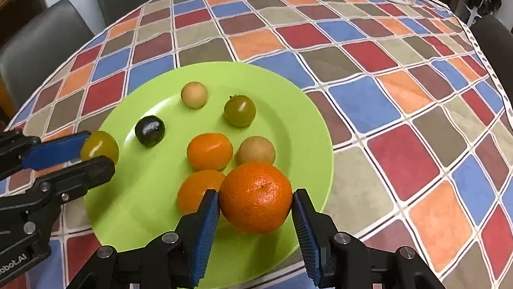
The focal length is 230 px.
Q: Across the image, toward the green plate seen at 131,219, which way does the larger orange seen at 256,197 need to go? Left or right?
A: Left.
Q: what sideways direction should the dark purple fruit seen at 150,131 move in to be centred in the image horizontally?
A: Right.
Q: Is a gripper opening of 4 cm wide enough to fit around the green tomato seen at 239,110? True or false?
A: True.
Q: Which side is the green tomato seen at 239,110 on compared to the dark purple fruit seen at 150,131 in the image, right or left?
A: Right.
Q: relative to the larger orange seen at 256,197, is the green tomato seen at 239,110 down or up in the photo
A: Up.
